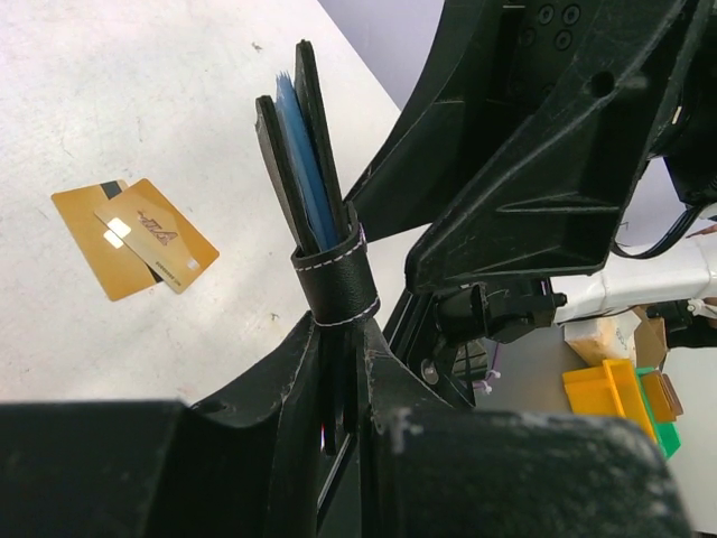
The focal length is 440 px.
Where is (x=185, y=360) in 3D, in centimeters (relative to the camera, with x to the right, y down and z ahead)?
(-12.7, 6.4, 32.6)

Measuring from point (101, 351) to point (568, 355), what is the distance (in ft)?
2.461

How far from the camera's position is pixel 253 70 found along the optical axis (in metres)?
0.477

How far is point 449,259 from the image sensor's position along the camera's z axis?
0.443 feet

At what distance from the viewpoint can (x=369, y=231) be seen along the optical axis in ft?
0.541

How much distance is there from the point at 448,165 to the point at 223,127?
0.313 meters

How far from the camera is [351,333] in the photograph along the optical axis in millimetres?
119

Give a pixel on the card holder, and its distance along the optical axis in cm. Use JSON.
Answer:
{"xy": [294, 168], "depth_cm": 10.9}

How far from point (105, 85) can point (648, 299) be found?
51.9 cm

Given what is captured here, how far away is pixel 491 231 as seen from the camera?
0.140 m

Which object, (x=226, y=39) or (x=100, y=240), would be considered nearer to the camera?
(x=100, y=240)

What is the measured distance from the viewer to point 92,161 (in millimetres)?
327

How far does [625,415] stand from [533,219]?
730 mm

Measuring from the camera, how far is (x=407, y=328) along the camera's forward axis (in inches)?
19.73

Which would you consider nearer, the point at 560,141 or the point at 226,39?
the point at 560,141

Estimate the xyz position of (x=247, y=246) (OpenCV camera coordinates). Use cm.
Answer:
(-9.8, -2.5, 39.7)

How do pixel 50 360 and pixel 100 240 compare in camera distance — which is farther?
pixel 100 240

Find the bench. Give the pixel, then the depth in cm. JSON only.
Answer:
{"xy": [136, 91], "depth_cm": 37.1}

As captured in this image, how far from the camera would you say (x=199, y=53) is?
43.3 cm
